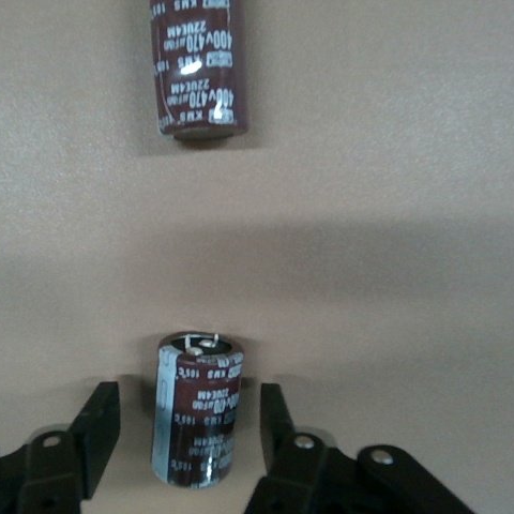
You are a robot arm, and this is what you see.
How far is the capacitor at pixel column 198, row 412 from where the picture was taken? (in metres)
Looks like 0.135 m.
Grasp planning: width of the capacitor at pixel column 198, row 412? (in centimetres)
Looks like 2.8 cm.
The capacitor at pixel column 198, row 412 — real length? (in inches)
It's 2.1 in long.
